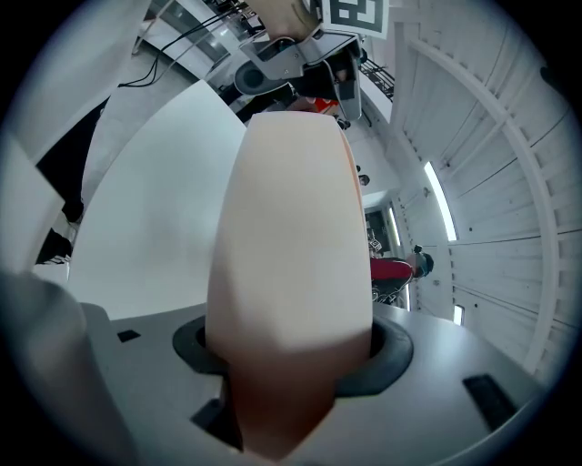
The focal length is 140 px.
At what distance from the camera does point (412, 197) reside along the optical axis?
2.783m

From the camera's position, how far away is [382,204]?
4.414 meters

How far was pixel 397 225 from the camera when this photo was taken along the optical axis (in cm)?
382.2

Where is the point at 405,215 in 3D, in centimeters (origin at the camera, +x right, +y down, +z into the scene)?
(346.5, -44.2, 346.8)

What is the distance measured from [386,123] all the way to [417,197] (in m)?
2.130

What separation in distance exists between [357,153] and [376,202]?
1750 millimetres

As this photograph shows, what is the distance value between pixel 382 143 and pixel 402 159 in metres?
1.106

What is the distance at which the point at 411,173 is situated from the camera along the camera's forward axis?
2.487 m

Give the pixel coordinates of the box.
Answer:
(292, 238)

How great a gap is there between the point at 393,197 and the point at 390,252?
2.075 meters

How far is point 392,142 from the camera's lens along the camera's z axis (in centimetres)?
265.9

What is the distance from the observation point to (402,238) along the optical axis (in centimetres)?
368.9

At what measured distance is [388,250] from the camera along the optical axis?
14.818 feet

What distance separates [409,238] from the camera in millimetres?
3438

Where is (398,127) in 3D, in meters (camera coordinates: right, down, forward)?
(2.382, -2.262, 2.148)
